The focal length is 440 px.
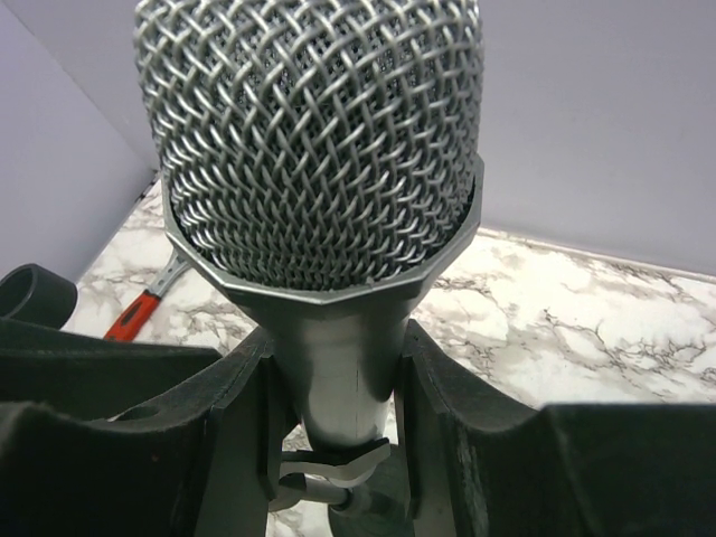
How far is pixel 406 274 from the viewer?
0.074m

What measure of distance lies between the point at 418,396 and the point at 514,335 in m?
0.418

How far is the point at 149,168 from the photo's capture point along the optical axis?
78.4cm

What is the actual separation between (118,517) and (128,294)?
657mm

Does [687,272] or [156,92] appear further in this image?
[687,272]

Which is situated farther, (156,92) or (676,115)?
(676,115)

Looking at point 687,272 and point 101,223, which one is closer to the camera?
point 687,272

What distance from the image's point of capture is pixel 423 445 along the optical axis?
76 mm

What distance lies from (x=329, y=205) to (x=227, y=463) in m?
0.046

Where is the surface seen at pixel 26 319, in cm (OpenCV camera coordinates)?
(-25.2, 3.6, 32.6)

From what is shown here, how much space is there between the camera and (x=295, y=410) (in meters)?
0.133

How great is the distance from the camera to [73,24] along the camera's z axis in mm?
534

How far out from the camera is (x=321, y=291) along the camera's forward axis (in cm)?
7.4

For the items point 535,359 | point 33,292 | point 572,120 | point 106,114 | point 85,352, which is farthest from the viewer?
point 106,114

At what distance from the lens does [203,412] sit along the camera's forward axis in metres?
0.072

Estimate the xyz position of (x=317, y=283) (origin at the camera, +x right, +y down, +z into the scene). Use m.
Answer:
(-0.007, 0.002, 0.072)

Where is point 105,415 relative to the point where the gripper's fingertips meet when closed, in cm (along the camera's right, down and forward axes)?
(-9.5, 3.8, 2.3)

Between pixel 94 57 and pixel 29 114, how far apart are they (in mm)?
126

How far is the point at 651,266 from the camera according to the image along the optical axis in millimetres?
476

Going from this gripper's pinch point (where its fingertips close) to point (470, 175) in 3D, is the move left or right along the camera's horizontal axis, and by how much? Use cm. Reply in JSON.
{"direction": "right", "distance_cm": 2.5}

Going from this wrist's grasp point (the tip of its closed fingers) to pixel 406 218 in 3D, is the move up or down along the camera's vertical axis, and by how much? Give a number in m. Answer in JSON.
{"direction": "up", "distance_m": 0.028}

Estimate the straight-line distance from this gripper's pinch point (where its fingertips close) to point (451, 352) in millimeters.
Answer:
350

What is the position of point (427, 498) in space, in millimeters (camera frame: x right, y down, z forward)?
(11, 39, 74)

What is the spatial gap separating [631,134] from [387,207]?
391mm

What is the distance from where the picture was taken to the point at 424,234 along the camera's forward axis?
0.071 meters

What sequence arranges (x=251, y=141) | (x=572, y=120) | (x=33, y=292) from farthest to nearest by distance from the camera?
(x=572, y=120), (x=33, y=292), (x=251, y=141)

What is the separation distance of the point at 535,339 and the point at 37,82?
726 mm
